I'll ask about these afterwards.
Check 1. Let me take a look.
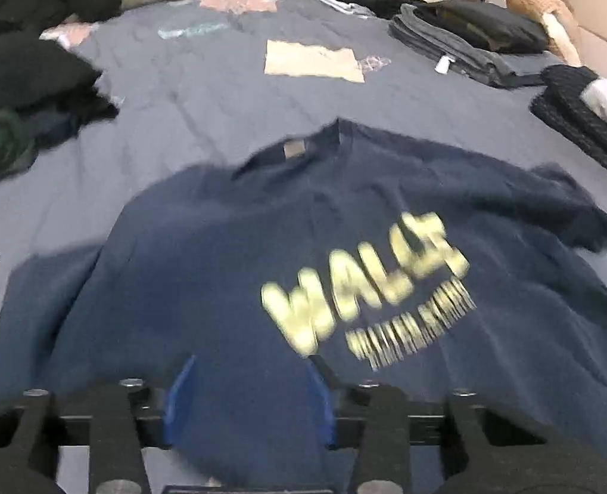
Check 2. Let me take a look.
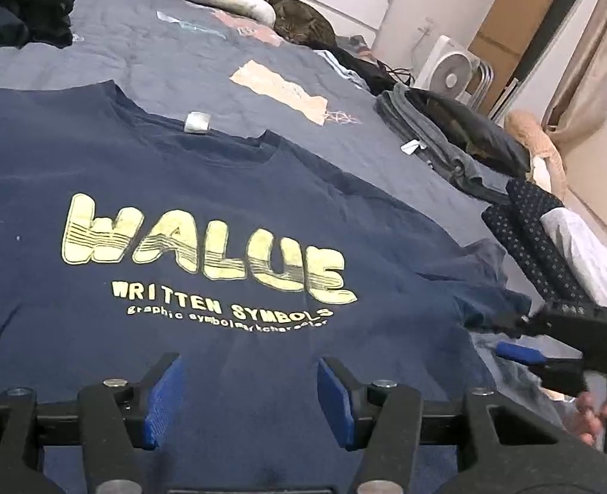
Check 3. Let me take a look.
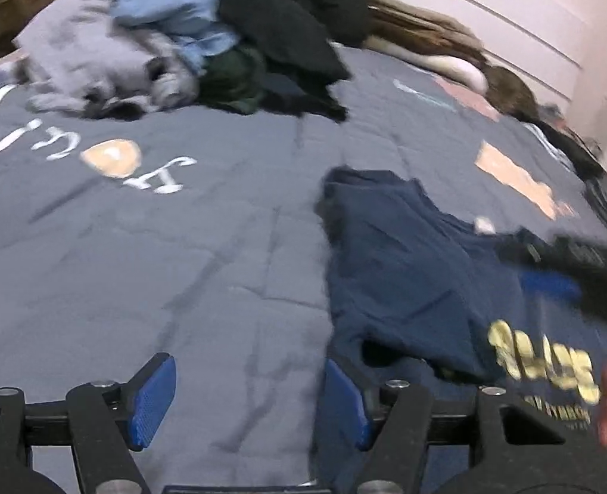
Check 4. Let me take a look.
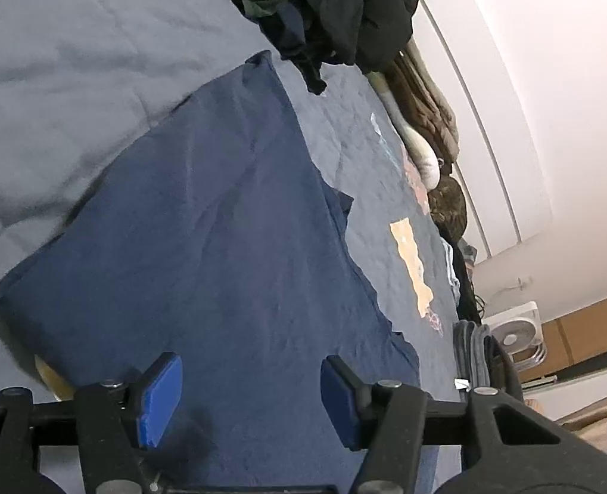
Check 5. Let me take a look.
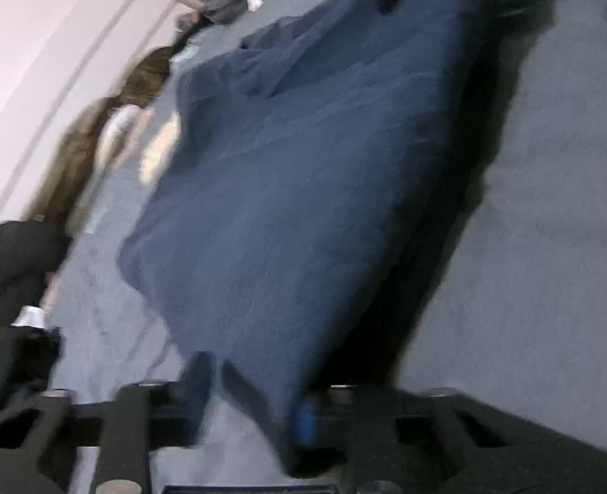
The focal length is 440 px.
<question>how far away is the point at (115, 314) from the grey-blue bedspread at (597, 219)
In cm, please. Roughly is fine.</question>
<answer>~43 centimetres</answer>
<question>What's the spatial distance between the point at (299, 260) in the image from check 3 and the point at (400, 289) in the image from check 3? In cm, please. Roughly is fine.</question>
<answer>~9 centimetres</answer>
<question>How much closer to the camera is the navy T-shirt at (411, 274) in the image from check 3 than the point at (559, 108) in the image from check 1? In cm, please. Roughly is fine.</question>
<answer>30 centimetres</answer>
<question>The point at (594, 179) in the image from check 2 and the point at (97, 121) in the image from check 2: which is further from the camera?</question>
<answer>the point at (594, 179) in the image from check 2</answer>
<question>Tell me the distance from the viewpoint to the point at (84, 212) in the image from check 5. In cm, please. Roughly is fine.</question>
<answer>~124 centimetres</answer>
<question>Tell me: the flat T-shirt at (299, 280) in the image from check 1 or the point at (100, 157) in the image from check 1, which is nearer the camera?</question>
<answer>the flat T-shirt at (299, 280) in the image from check 1</answer>
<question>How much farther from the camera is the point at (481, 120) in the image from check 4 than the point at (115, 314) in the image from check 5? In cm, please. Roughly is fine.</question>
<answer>123 centimetres</answer>
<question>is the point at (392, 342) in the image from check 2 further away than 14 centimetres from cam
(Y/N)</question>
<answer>Y</answer>
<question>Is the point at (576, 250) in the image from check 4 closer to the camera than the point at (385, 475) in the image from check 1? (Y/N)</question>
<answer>N</answer>
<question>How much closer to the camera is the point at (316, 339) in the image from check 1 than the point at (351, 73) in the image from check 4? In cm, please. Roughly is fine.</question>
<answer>67 centimetres</answer>
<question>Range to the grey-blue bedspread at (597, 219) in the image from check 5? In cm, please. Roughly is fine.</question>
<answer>~10 centimetres</answer>
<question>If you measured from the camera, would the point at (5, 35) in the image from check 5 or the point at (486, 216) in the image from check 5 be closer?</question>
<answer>the point at (486, 216) in the image from check 5</answer>
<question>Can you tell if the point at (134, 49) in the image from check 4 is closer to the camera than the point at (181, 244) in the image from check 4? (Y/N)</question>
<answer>N</answer>
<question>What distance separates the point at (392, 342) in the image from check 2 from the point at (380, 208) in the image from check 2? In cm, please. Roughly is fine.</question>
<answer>~21 centimetres</answer>
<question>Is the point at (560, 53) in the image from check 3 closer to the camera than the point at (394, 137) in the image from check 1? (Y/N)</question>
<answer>N</answer>
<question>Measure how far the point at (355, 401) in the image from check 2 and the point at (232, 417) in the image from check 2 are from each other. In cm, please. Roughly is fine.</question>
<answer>~14 centimetres</answer>
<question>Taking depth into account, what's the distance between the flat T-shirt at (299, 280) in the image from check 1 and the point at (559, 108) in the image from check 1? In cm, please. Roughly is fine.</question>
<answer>~62 centimetres</answer>
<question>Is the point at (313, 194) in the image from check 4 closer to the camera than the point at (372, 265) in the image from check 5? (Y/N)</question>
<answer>N</answer>
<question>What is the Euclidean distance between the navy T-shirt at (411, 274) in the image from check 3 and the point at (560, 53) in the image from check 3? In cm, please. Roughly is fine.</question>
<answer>~179 centimetres</answer>
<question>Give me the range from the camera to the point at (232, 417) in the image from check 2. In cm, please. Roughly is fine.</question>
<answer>~22 centimetres</answer>
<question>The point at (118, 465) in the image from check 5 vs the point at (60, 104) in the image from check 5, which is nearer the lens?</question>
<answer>the point at (118, 465) in the image from check 5</answer>
